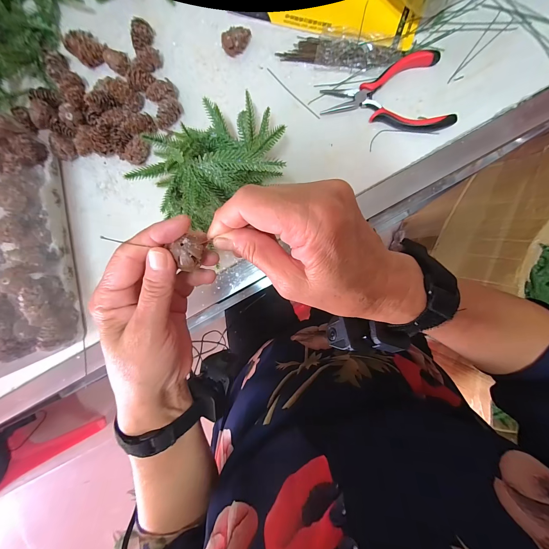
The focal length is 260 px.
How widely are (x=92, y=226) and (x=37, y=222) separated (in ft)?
0.170

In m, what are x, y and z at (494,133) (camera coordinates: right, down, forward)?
(0.237, -0.152, 0.278)

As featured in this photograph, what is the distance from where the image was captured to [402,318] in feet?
0.543

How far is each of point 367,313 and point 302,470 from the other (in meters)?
0.147

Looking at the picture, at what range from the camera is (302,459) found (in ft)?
0.711

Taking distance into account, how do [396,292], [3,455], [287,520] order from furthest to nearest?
1. [3,455]
2. [287,520]
3. [396,292]

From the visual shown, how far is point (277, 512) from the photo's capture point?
0.619ft

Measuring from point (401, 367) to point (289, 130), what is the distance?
0.988 ft

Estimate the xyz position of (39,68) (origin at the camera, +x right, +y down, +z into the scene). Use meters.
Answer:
(-0.287, -0.251, 0.315)

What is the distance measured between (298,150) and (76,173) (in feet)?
0.918

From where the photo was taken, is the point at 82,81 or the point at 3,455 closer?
the point at 82,81

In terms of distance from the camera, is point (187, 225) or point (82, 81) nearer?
point (187, 225)

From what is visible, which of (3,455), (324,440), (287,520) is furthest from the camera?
(3,455)

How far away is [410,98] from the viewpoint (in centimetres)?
28.8

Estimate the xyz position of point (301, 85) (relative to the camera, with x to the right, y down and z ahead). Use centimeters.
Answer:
(3.2, -22.0, 30.0)

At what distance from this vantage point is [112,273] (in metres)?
0.163

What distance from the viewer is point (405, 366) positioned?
0.292 meters

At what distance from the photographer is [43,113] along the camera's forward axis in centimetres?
30.6

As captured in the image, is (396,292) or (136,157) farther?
(136,157)

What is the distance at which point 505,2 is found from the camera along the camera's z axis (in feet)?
0.919

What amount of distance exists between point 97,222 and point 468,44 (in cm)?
47.7

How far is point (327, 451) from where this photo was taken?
216mm

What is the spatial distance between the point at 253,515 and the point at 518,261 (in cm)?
68.4
